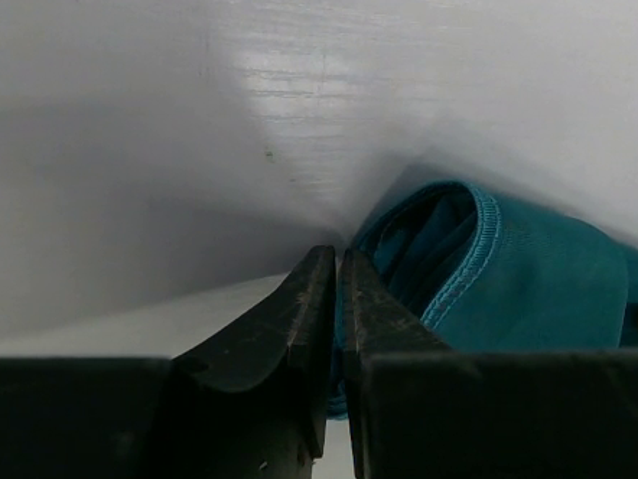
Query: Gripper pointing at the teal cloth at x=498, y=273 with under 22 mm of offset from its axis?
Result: No
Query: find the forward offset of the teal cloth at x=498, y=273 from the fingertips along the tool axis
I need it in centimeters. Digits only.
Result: 0.5
